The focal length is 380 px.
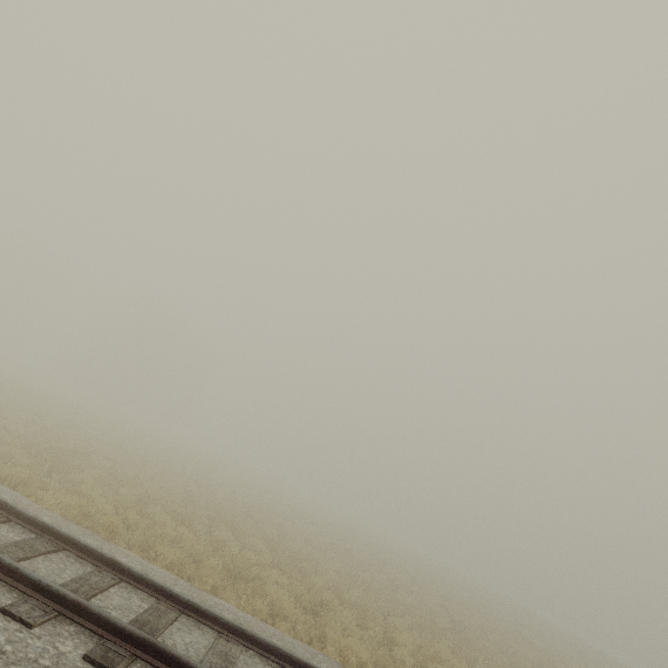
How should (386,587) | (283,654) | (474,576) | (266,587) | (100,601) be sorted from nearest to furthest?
1. (100,601)
2. (283,654)
3. (266,587)
4. (386,587)
5. (474,576)

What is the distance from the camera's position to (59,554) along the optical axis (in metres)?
5.64

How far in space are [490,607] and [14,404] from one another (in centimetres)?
3329

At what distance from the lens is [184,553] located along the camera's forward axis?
27.5 feet

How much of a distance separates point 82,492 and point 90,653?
7383 millimetres

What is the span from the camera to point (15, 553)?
5.00 m

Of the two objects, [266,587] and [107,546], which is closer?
[107,546]

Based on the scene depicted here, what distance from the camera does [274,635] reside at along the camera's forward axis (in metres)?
6.69

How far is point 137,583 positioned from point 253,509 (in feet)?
56.3

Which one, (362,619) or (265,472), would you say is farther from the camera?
(265,472)

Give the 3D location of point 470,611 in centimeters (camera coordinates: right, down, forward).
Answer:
(788, 1611, 2109)

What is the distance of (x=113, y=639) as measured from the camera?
13.7 feet

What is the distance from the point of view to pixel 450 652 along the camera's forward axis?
11294 mm

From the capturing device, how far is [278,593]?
8804mm

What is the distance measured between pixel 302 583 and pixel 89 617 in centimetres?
812

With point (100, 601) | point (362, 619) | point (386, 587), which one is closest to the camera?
point (100, 601)

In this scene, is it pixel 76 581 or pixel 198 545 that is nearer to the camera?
pixel 76 581

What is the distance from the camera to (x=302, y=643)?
698 centimetres

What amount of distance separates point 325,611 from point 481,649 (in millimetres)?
7728
